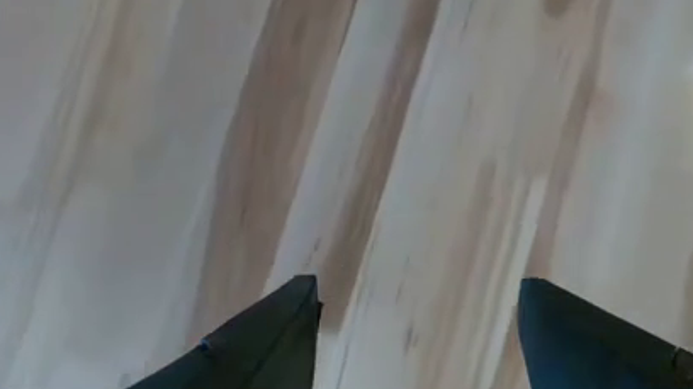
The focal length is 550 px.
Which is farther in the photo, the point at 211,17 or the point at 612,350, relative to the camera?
the point at 211,17

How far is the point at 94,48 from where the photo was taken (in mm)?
295

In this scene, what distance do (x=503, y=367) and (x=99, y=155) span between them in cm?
24.3

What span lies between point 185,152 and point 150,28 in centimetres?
6.8

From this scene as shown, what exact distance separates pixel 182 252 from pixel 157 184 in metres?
0.038

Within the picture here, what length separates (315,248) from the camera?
294 mm

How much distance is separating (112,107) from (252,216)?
0.299 feet

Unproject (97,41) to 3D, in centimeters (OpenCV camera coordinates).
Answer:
(-12.9, -7.9, 29.5)

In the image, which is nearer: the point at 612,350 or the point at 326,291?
the point at 612,350

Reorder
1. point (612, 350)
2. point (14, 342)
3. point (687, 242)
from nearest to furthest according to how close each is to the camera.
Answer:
point (612, 350)
point (14, 342)
point (687, 242)

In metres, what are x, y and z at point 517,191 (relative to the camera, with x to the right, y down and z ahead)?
(0.096, -0.002, 0.302)

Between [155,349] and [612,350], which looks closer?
[612,350]

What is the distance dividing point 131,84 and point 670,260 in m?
0.313

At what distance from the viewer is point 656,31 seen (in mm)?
313

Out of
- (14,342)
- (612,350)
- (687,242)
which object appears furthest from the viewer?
(687,242)

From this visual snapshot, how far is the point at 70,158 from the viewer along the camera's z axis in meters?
0.290

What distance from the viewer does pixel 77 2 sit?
29.6 centimetres

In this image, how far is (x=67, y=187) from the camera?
289 millimetres

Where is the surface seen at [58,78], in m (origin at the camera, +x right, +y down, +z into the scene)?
(-0.148, -0.059, 0.293)

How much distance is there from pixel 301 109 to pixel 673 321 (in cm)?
24.3

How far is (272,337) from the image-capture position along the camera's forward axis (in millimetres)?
77

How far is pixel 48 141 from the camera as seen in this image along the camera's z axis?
290 millimetres

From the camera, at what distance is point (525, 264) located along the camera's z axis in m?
0.300
